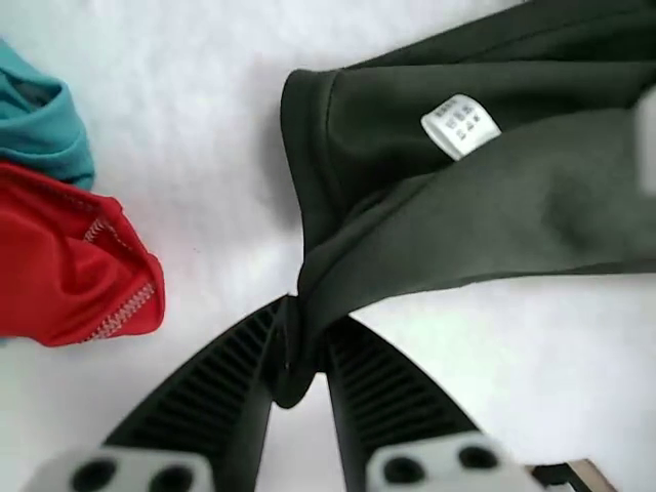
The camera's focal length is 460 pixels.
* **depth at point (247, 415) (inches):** 4
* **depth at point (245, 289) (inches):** 7
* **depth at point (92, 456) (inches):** 3
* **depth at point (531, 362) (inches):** 7
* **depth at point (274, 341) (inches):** 5
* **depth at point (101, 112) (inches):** 7
